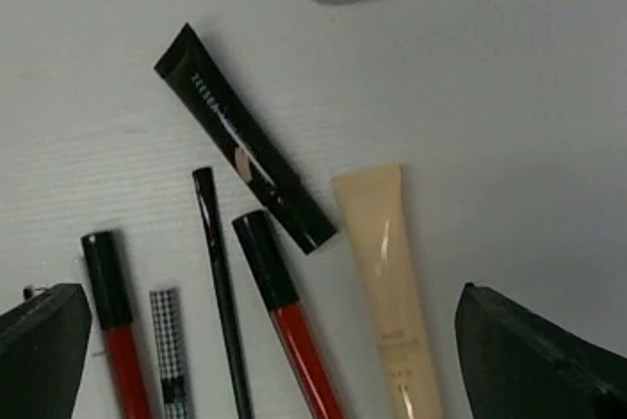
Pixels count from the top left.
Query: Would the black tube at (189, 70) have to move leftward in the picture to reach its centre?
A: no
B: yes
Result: A
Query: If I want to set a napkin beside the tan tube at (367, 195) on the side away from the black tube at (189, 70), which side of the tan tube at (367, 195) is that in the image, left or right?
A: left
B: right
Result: B
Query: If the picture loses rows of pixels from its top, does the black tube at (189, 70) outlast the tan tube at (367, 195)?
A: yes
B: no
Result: B
